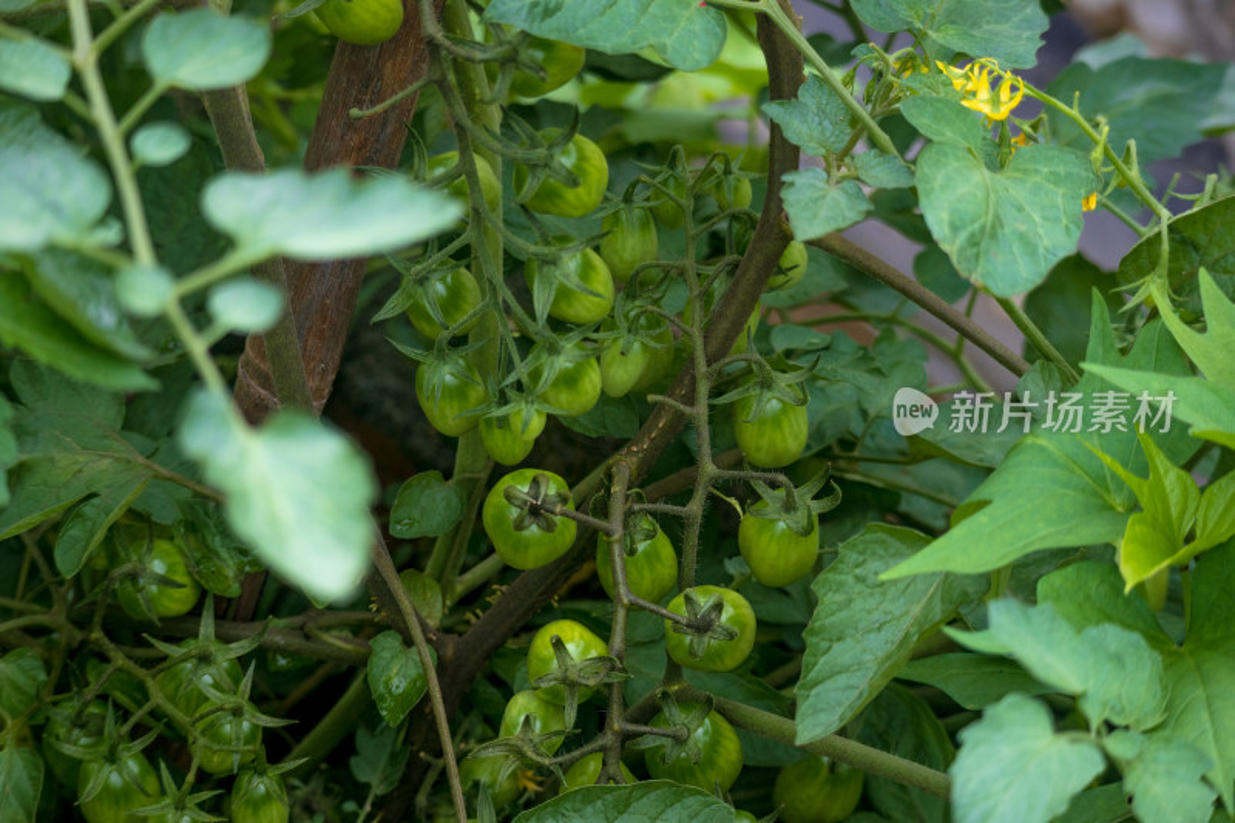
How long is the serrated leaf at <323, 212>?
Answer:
Along its longest axis, the serrated leaf at <323, 212> measures 0.048 metres.
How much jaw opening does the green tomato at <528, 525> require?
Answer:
The estimated width of the green tomato at <528, 525> is 0.027 metres.
